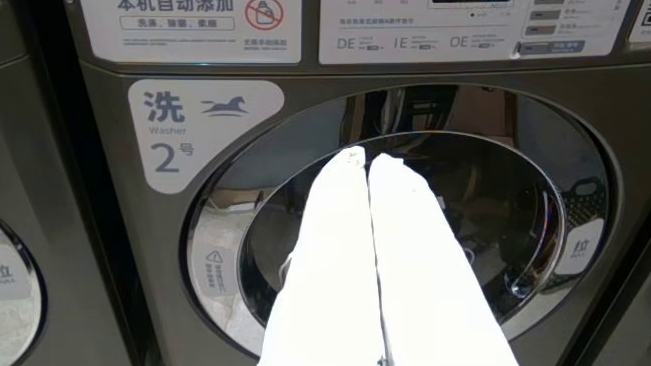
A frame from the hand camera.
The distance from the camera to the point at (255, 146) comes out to 680 millimeters.
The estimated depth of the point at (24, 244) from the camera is 769 millimeters.
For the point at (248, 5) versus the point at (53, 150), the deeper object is the point at (53, 150).
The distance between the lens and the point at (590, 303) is 971 millimeters.
